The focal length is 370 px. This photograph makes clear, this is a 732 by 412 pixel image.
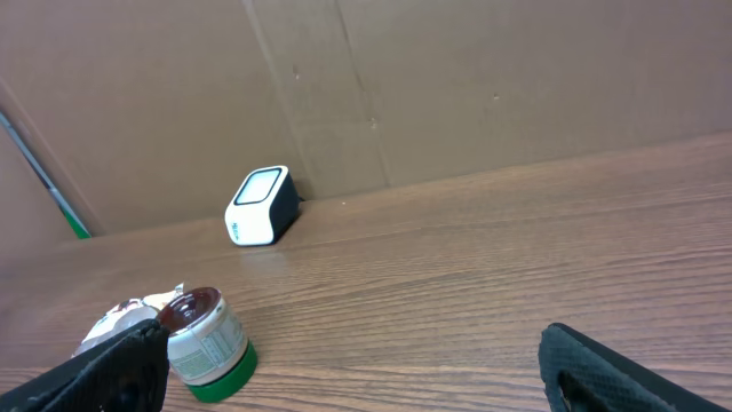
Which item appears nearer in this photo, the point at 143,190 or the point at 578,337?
the point at 578,337

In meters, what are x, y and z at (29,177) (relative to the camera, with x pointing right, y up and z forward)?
(-0.833, 0.067, 0.917)

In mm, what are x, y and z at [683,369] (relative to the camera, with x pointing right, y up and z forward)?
(212, -109, 244)

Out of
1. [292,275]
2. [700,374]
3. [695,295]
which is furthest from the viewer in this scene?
[292,275]

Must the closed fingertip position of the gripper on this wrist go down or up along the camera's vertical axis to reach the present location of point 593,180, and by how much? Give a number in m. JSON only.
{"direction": "up", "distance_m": 0.067}

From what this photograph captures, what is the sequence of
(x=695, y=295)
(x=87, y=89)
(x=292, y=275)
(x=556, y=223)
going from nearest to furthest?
1. (x=695, y=295)
2. (x=556, y=223)
3. (x=292, y=275)
4. (x=87, y=89)

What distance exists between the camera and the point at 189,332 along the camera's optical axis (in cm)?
30.3

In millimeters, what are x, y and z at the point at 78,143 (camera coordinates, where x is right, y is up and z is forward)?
(-635, 136, 820)

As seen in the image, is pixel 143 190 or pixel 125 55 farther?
pixel 143 190

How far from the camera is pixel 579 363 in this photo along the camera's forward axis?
0.256 ft

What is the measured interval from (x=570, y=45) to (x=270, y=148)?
0.499 metres

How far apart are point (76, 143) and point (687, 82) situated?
44.05 inches

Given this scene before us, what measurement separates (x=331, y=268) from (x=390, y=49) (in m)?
0.329

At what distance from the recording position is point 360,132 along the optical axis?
2.045ft

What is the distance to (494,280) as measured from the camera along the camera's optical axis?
369mm

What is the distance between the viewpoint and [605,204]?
0.429m

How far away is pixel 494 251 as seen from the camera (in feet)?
1.347

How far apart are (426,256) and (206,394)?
0.866 ft

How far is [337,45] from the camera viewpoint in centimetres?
56.3

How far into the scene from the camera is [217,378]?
1.064 ft

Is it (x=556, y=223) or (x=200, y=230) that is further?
(x=200, y=230)

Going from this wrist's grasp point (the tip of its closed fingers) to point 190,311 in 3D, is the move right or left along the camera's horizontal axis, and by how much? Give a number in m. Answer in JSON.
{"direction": "left", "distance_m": 0.149}

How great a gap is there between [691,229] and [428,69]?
0.369 m

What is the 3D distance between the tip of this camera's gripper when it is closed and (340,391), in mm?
242

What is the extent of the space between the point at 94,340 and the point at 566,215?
53.3 centimetres

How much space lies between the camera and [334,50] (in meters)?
0.569

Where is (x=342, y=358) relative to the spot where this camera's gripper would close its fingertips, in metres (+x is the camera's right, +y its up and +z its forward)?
(-0.018, -0.105, 0.241)
